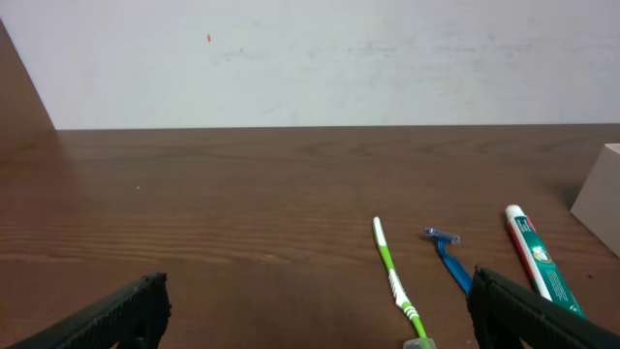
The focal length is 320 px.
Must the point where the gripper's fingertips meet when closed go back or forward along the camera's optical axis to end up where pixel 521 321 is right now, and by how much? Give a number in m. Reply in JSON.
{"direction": "back", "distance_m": 0.023}

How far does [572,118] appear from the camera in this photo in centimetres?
59.8

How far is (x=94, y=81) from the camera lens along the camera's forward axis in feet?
1.908

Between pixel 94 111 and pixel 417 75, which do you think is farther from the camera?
pixel 94 111

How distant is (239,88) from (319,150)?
194 millimetres

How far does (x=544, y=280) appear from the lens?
27.6cm

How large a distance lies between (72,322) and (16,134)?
2.328 ft

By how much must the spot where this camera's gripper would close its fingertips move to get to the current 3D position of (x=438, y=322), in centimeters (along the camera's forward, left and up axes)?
(16.5, -10.6, -8.9)

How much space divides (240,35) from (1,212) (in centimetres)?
42.3

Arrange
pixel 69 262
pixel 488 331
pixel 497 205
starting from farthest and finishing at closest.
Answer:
pixel 497 205 > pixel 69 262 > pixel 488 331

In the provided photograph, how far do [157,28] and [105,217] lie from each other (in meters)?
0.330

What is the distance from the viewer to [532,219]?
0.368m

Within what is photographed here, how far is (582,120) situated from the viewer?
60.0 centimetres

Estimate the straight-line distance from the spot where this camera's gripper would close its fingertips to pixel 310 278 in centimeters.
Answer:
21.8

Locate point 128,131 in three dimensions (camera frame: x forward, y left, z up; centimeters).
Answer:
(63.0, 37.1, 8.8)

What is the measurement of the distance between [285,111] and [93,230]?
363 mm

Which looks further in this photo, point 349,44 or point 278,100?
point 278,100

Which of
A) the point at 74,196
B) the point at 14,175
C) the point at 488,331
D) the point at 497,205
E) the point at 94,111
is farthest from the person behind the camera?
the point at 94,111

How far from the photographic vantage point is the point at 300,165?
492mm

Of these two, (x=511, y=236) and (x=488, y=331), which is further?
(x=511, y=236)

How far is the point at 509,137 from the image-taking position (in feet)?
1.837

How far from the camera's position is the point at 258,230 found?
36.7 centimetres

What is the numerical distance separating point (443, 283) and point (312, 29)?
431 mm

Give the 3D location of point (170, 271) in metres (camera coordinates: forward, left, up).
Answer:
(0.316, 0.143, -0.098)

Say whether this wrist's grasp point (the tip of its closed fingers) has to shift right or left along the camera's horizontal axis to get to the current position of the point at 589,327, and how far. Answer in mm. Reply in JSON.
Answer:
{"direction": "right", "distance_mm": 55}

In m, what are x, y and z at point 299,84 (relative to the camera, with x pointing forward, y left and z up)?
(0.574, 0.023, 0.165)

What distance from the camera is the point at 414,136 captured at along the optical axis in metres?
0.571
